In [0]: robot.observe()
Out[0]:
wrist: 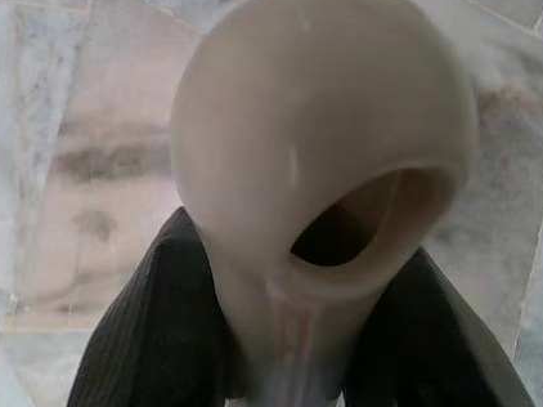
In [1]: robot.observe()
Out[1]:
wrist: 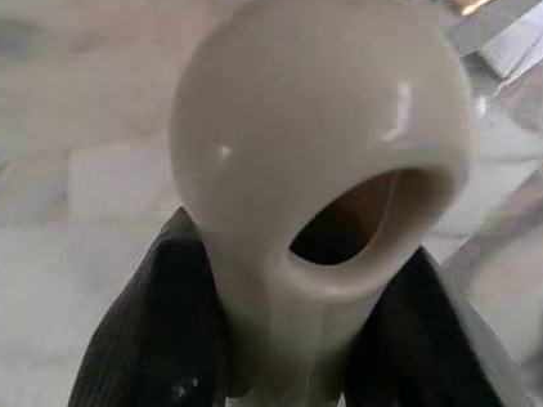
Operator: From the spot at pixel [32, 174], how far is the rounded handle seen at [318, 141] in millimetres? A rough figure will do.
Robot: That's roughly 839 millimetres.
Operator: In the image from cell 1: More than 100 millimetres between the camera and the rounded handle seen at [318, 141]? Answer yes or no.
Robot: No
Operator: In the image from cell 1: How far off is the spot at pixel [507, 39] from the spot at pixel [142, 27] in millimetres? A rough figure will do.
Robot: Close to 527 millimetres.
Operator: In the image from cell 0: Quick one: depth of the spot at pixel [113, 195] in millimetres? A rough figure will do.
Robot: 696 millimetres from the camera.
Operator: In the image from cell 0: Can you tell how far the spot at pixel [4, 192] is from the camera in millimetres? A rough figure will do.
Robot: 702 millimetres from the camera.
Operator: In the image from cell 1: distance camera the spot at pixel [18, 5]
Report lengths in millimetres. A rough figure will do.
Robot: That's 826 millimetres.
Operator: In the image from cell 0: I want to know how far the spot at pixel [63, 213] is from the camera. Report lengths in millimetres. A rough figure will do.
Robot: Estimated at 698 millimetres.
